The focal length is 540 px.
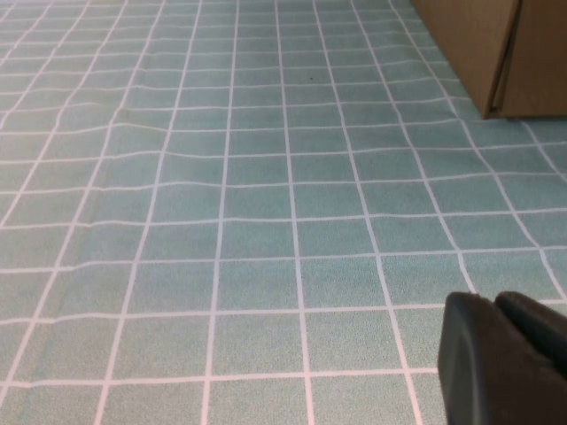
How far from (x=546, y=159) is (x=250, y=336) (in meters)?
0.269

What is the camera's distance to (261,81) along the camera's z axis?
0.511m

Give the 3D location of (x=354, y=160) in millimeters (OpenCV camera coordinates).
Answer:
(58, -45, 406)

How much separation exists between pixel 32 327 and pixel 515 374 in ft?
0.879

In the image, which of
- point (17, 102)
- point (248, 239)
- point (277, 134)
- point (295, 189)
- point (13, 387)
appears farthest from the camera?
point (17, 102)

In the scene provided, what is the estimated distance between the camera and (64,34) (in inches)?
23.87

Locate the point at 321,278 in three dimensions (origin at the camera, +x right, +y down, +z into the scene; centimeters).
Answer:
(2.5, 3.4, 31.3)

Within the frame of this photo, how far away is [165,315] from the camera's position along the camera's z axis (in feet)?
0.962

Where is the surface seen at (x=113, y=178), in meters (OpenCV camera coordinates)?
(-0.120, -0.030, 0.392)

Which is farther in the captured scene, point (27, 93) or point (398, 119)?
point (27, 93)

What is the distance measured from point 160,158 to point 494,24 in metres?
0.281

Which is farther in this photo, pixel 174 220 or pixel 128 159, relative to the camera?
pixel 128 159

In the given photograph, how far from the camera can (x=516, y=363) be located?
0.283 feet

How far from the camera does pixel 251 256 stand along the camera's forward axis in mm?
328

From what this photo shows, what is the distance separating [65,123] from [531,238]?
36.7 centimetres

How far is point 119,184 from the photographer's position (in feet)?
1.266

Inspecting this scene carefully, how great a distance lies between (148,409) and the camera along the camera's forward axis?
25.1cm

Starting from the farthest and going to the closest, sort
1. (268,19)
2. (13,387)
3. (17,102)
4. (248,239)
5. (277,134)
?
(268,19)
(17,102)
(277,134)
(248,239)
(13,387)

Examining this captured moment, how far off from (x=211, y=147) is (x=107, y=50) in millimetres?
228

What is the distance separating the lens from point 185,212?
36.0 cm

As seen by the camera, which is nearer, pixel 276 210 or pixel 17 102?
pixel 276 210

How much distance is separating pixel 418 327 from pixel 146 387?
0.142 metres

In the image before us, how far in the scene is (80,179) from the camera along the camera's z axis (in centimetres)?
39.2
